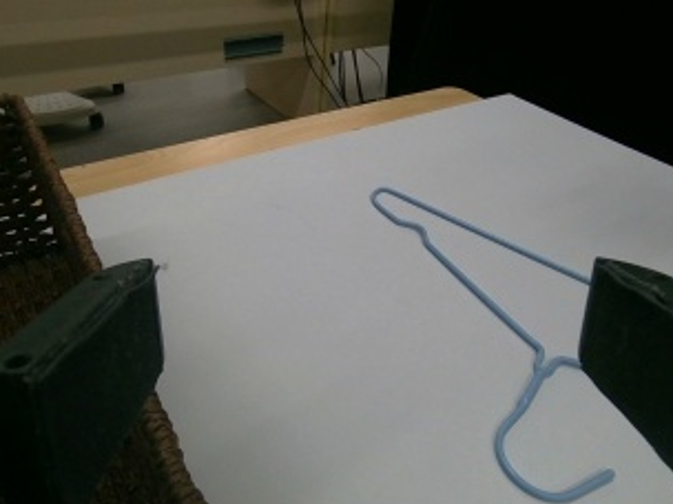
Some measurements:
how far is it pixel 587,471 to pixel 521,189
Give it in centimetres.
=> 29.9 cm.
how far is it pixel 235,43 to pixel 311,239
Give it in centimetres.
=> 134.7 cm.
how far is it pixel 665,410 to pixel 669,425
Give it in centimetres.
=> 0.2 cm.
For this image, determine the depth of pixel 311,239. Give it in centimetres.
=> 39.8 cm.
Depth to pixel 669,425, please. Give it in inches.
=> 3.0 in.
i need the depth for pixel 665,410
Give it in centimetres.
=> 7.6 cm.
